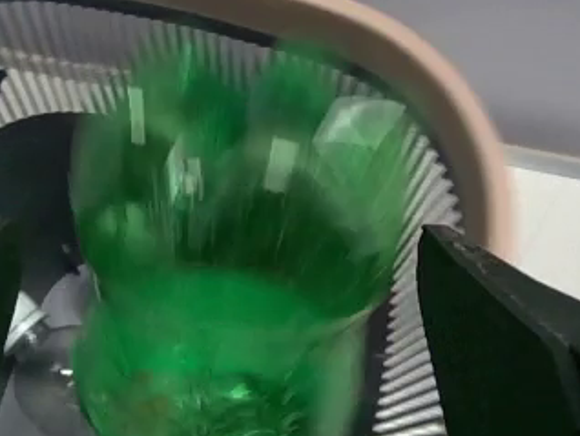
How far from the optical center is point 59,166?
1.203ft

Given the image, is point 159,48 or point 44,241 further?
point 44,241

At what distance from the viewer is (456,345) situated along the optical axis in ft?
0.410

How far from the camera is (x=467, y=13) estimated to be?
0.466 metres

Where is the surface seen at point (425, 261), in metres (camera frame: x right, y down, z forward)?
(0.027, 0.009, 0.147)

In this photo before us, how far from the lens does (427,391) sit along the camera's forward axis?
242mm

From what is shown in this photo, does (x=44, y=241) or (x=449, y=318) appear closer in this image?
(x=449, y=318)

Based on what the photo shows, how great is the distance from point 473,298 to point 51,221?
12.90 inches

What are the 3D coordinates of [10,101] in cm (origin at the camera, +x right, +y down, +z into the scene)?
(-12.7, -5.3, 31.3)

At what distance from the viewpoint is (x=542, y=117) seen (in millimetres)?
562

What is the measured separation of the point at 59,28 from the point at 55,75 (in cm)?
3.4

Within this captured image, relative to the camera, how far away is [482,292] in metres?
0.110

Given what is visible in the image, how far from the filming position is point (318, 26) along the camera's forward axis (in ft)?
0.812

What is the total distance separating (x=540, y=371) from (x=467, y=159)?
6.06 inches

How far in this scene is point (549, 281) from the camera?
21.59 inches

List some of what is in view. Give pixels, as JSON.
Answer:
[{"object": "green bottle", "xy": [219, 351]}, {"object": "clear bottle", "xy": [37, 342]}]

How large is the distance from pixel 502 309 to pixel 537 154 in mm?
528

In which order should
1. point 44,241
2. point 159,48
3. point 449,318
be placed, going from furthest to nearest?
point 44,241 > point 159,48 > point 449,318
